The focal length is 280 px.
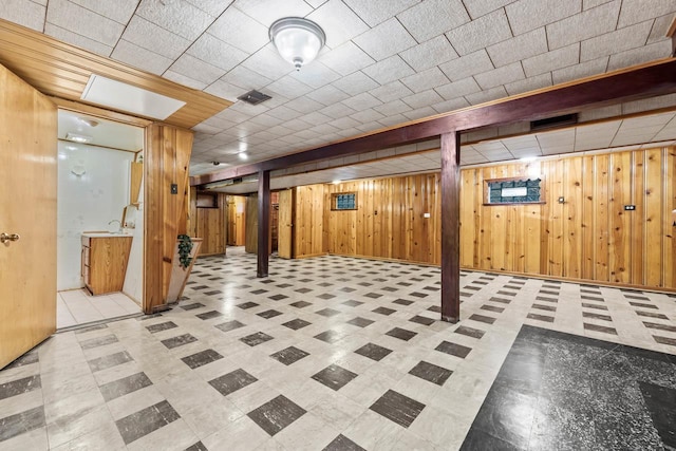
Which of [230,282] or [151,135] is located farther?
[230,282]

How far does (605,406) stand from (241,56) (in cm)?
374

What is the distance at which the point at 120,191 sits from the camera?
535cm

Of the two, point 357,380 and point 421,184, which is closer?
point 357,380

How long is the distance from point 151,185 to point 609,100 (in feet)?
16.9

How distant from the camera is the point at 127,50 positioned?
7.38ft

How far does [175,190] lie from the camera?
3.91 m

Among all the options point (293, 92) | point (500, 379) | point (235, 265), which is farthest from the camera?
point (235, 265)

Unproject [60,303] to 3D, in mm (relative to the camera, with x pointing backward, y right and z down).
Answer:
(-3973, -3926, 1107)

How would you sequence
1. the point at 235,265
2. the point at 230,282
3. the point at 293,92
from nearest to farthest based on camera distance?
1. the point at 293,92
2. the point at 230,282
3. the point at 235,265

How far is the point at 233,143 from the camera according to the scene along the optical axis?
4945 mm

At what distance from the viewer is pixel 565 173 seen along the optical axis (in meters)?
5.91

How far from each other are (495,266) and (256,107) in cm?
638

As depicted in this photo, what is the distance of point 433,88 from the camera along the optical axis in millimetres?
2895

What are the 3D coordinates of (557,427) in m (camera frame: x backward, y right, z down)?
(-1.70, 1.33, 1.22)

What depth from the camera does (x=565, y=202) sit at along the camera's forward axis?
19.4 feet

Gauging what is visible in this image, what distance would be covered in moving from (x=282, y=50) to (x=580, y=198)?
21.6 ft

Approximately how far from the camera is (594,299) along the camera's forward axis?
4.53 meters

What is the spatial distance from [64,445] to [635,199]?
26.8ft

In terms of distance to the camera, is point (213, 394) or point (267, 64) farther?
point (267, 64)

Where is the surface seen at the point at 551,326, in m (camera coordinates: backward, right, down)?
(-3.33, 2.54, 1.20)

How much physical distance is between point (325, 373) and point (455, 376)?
41.1 inches

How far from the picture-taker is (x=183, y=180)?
3979 millimetres
